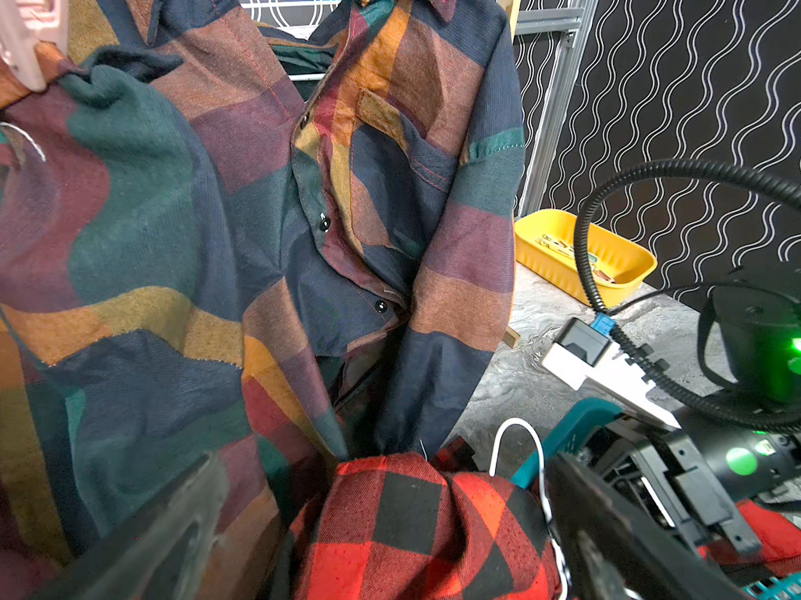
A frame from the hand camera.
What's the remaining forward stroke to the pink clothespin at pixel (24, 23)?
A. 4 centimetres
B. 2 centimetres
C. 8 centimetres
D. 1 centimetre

C.

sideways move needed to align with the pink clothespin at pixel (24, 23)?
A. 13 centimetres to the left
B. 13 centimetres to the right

A.

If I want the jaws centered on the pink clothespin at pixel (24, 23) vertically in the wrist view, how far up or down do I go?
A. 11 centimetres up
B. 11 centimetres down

A.

